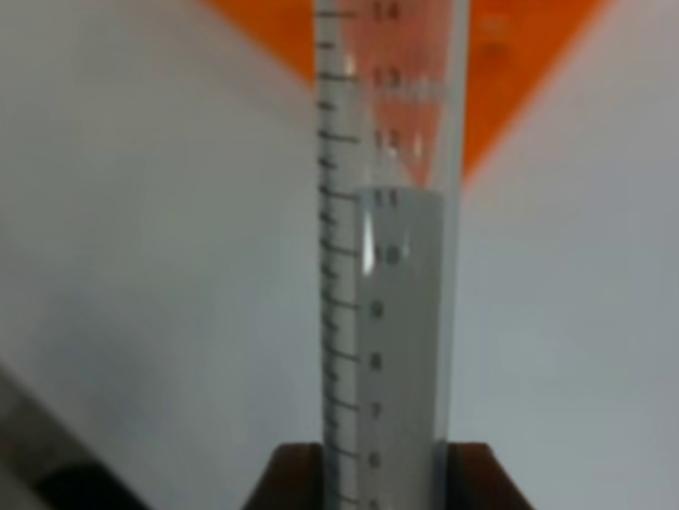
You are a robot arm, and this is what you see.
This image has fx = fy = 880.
The camera sees the spot at pixel column 132, row 84 at a depth of 0.429 meters.
The distance between the camera and the spot at pixel column 161, row 214 comes out to 0.419 meters.
Along the camera's viewing axis, the spot at pixel column 655, row 140 is 0.378 meters out.
